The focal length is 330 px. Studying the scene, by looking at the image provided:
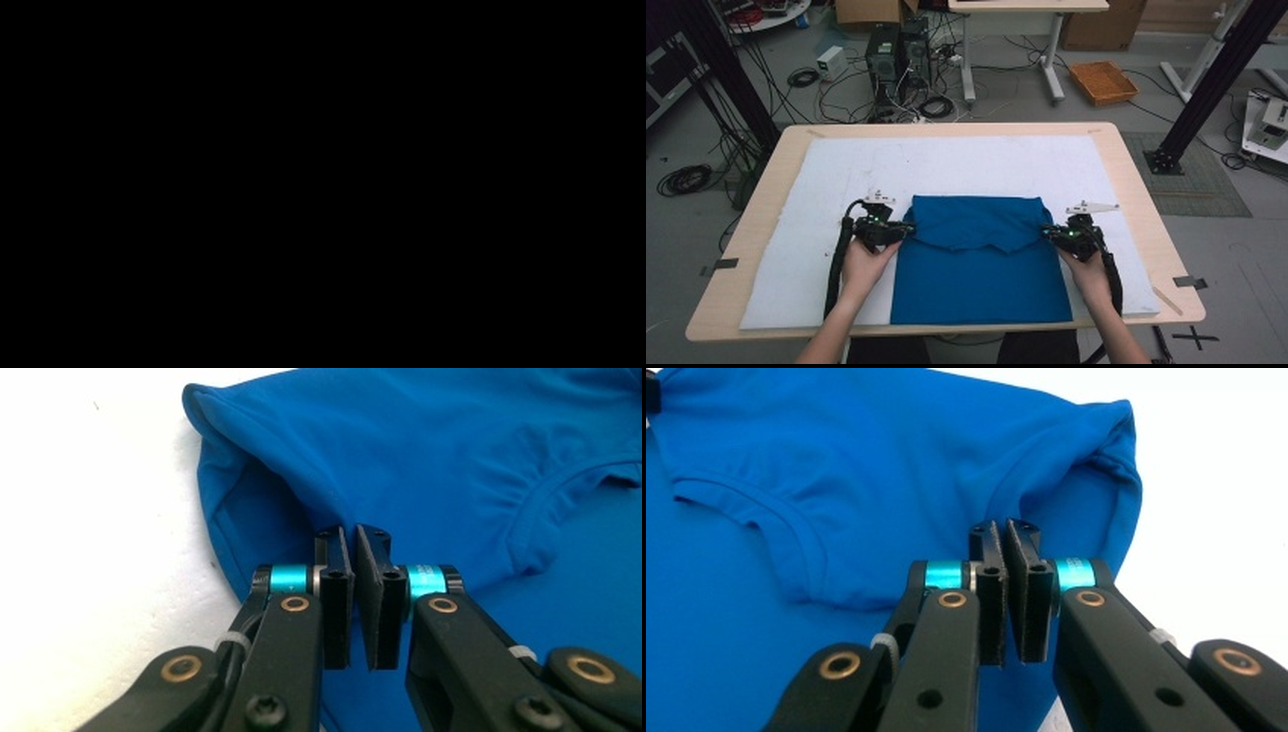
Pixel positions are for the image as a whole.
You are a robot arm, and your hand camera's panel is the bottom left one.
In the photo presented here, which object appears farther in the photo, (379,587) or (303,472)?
(303,472)

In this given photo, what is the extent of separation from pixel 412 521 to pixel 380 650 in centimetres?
7.3

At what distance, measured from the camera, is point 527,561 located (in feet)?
0.490

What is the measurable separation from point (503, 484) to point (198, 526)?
153 mm

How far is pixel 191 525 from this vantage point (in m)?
0.125

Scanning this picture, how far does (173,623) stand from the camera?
109 mm

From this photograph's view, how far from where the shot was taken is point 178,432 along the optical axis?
0.467ft

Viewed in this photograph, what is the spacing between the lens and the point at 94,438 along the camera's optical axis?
13.1 centimetres

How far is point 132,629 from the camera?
0.345ft

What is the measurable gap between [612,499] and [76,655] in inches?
10.50

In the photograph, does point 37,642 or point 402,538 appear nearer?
point 37,642

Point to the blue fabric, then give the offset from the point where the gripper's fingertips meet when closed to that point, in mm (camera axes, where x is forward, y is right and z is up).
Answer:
[423, 452], offset (53, 42, 57)

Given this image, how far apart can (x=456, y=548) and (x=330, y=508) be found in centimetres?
6.5

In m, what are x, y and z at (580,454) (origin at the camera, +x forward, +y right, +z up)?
(0.195, 0.156, 0.057)

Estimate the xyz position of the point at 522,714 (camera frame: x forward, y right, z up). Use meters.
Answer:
(0.046, 0.028, -0.023)

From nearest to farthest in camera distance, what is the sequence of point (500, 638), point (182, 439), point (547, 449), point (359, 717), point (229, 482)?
point (500, 638) < point (359, 717) < point (229, 482) < point (182, 439) < point (547, 449)

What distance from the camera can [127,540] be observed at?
0.384 feet

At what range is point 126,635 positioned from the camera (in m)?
0.104
